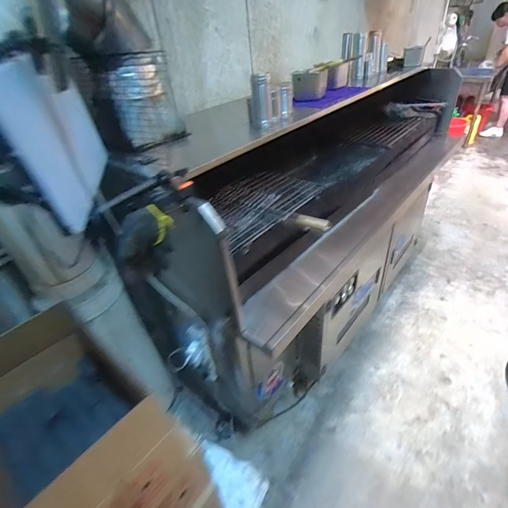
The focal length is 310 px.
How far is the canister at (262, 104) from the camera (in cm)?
99.8
